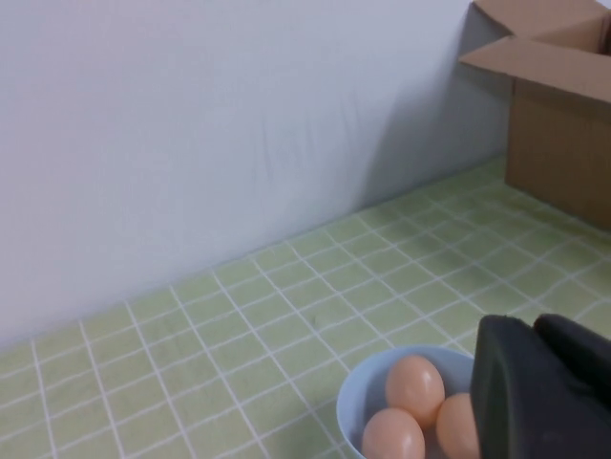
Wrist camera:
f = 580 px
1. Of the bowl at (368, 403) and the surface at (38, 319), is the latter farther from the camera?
yes
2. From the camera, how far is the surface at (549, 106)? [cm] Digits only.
65.2
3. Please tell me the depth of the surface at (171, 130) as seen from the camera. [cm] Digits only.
58.8
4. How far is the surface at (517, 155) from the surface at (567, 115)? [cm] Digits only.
9.8
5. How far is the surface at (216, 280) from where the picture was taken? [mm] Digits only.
662
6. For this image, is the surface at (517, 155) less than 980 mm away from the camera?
yes
